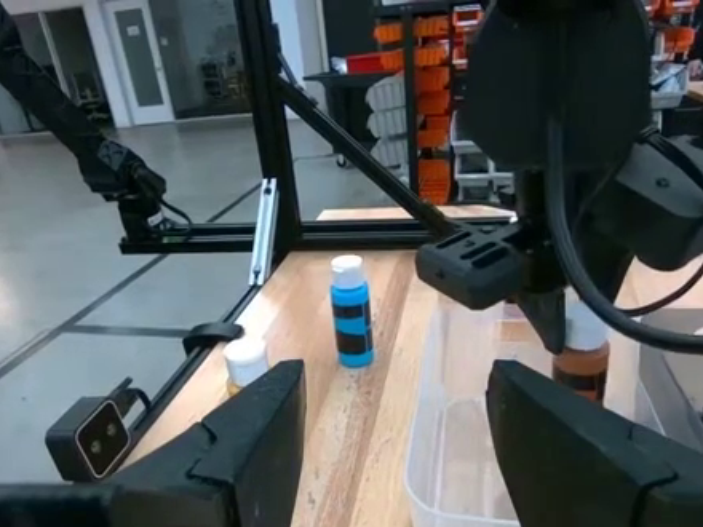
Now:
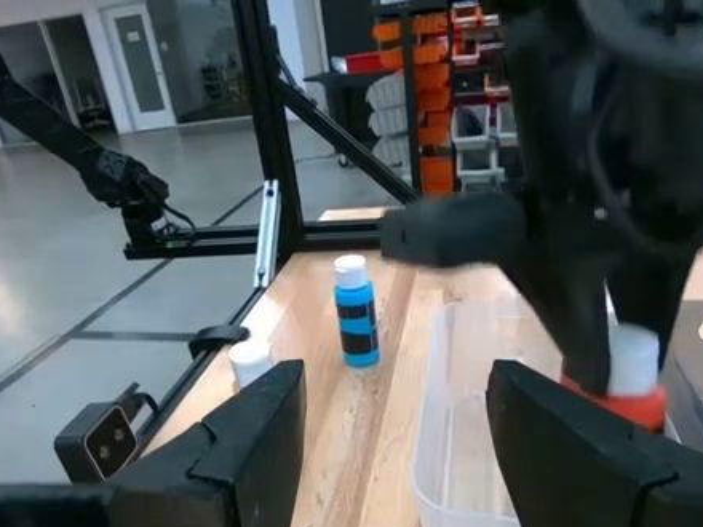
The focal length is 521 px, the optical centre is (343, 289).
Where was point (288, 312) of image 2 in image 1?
[283, 310]
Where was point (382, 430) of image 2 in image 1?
[375, 431]
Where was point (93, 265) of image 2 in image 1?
[88, 259]
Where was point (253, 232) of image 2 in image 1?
[249, 229]
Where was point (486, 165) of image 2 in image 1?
[484, 169]
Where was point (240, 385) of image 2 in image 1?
[236, 384]
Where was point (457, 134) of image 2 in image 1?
[456, 138]
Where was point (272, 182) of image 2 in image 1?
[270, 181]
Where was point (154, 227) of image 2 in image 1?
[150, 222]
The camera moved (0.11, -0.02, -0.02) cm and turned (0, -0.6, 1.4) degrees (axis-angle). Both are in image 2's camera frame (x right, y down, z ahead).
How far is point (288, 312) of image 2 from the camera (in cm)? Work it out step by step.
Same point in image 1: (283, 310)
Lens distortion: small
Corrected for the turn = (283, 310) rotated by (0, 0.6, -1.4) degrees = (289, 311)
Shift in x = 289 − 288 = 1 px, too small to triangulate
Depth ≈ 60.3 cm
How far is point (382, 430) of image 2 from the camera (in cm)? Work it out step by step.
Same point in image 1: (375, 431)
Lens distortion: small
Corrected for the turn = (375, 431) rotated by (0, 0.6, -1.4) degrees = (384, 430)
Shift in x = 384 − 382 = 2 px, too small to triangulate
Depth ≈ 40.6 cm
